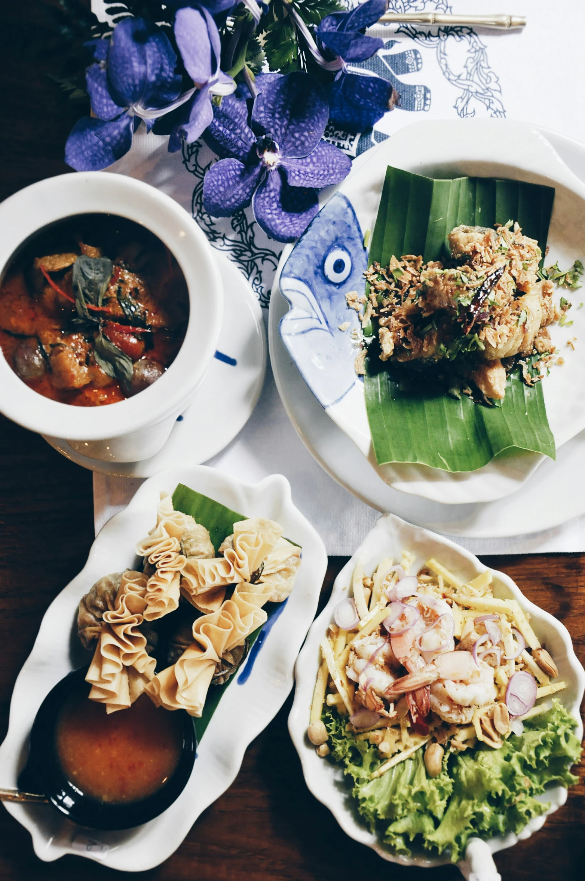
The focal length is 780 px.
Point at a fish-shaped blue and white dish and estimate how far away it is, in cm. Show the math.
Position in the image: (324, 300)
Endpoints: (321, 402), (336, 193)
Span in pixels = √((336 - 321)² + (402 - 193)²) = 210 px
Real span ≈ 10.9 cm
Distance from the camera = focal length × real span / span in pixels = 780 × 10.9 / 210 = 40.5 cm
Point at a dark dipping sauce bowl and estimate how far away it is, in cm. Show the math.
Position in the image: (71, 792)
Endpoints: (31, 743), (179, 794)
Span in pixels = √((179 - 31)² + (794 - 743)²) = 157 px
Real span ≈ 8.2 cm
Distance from the camera = focal length × real span / span in pixels = 780 × 8.2 / 157 = 40.7 cm
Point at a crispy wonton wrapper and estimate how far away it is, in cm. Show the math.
Position in the image: (122, 648)
Endpoints: (112, 712), (135, 573)
Span in pixels = √((135 - 112)² + (712 - 573)²) = 141 px
Real span ≈ 7.3 cm
Distance from the camera = focal length × real span / span in pixels = 780 × 7.3 / 141 = 40.4 cm
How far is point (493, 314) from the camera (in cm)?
39.3
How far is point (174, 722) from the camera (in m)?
0.41
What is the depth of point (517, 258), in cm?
41.0
